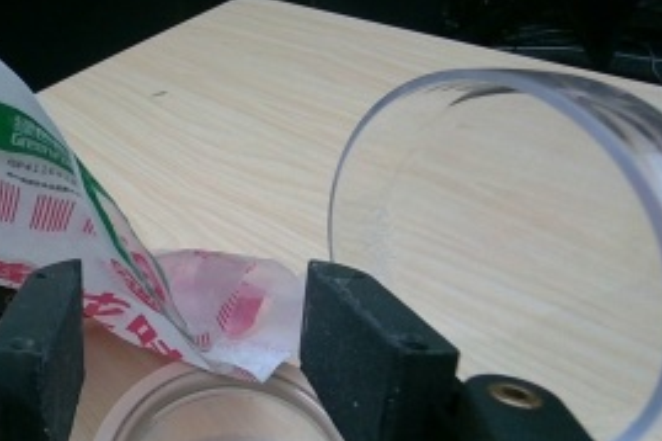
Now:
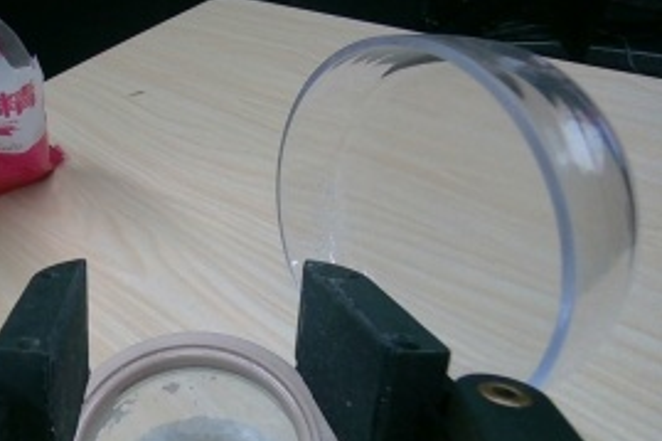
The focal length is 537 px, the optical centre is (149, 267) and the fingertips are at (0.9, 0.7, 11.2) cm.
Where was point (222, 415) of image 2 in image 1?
[255, 435]
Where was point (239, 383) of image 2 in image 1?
[273, 402]
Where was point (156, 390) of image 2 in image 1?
[190, 409]
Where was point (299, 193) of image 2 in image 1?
[351, 213]
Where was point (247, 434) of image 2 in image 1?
out of view
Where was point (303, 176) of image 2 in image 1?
[358, 195]
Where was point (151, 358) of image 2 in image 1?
[186, 378]
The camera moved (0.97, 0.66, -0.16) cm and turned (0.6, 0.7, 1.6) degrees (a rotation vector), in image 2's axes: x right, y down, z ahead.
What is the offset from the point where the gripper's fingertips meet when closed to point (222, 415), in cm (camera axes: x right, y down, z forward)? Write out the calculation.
In image 1: (255, 435)
Lens distortion: small
With the camera's turn undone = (255, 435) rotated by (-0.6, -0.7, -1.6) degrees = (253, 438)
Disparity in x = 253 − 222 = 31 px
Pixels from centre = 253 − 149 = 104 px
Depth = (focal length × move right − pixels from centre × move ahead) / disparity = (537 × 0.97 − 104 × (-0.16)) / 31 = (520.89 − (-16.64)) / 31 = 537.53 / 31 = 17.3 cm
Right of the camera = (x − centre x) × depth / focal length = (222 − 149) × 17.3 / 537 = 2.4 cm
Down from the camera = (y − centre y) × depth / focal length = (415 − 267) × 17.3 / 537 = 4.8 cm
From the fingertips = (right, down, depth) − fingertips = (2.4, 4.8, 17.3) − (0.9, 0.7, 11.2) = (1.5, 4.1, 6.1) cm
If I closed now, would that point be between the fingertips? no
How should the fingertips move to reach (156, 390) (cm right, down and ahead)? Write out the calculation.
In image 1: (190, 409)
Lens distortion: small
With the camera's turn undone = (190, 409) rotated by (-0.6, -0.7, -1.6) degrees = (188, 414)
Disparity in x = 188 − 156 = 32 px
Pixels from centre = 188 − 149 = 39 px
Depth = (focal length × move right − pixels from centre × move ahead) / disparity = (537 × 0.97 − 39 × (-0.16)) / 32 = (520.89 − (-6.24)) / 32 = 527.13 / 32 = 16.5 cm
Right of the camera = (x − centre x) × depth / focal length = (156 − 149) × 16.5 / 537 = 0.2 cm
Down from the camera = (y − centre y) × depth / focal length = (390 − 267) × 16.5 / 537 = 3.8 cm
From the fingertips = (right, down, depth) − fingertips = (0.2, 3.8, 16.5) − (0.9, 0.7, 11.2) = (-0.7, 3.1, 5.3) cm
If I closed now, would that point be between the fingertips? no
